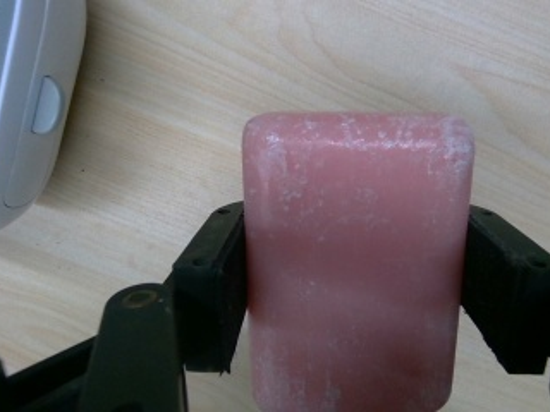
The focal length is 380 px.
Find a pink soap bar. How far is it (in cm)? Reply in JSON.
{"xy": [356, 177], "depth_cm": 7.8}
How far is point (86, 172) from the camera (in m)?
0.18
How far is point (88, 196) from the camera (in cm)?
17.9
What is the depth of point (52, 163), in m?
0.15
